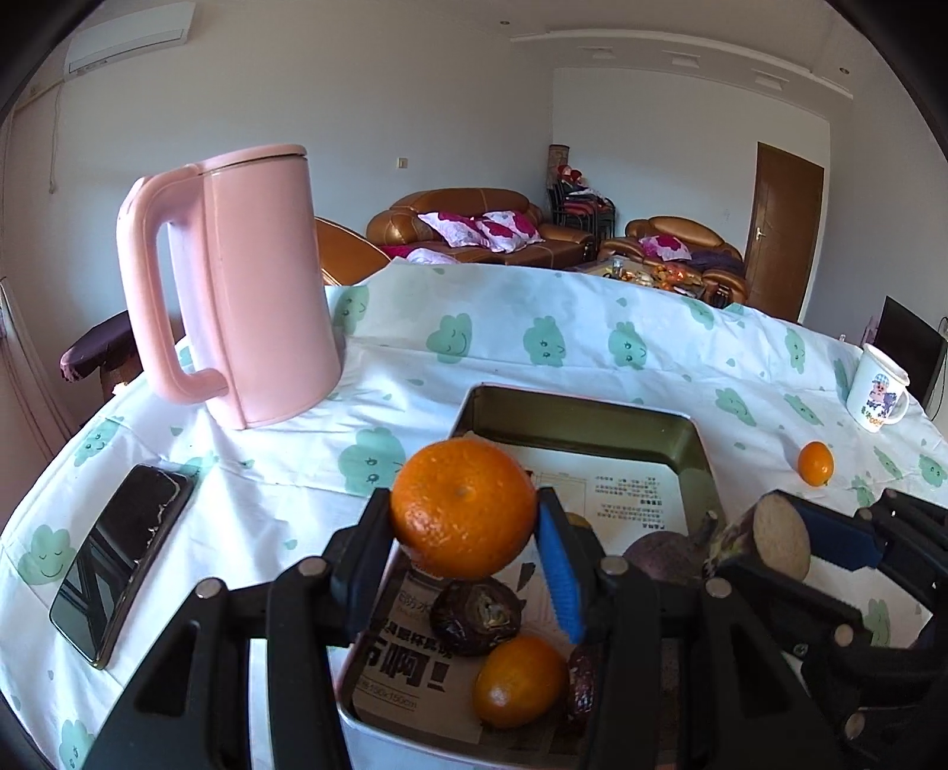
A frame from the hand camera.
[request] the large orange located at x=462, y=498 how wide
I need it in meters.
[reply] roughly 0.042m
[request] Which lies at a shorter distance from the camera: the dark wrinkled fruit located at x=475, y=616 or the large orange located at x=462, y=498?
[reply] The nearer one is the large orange.
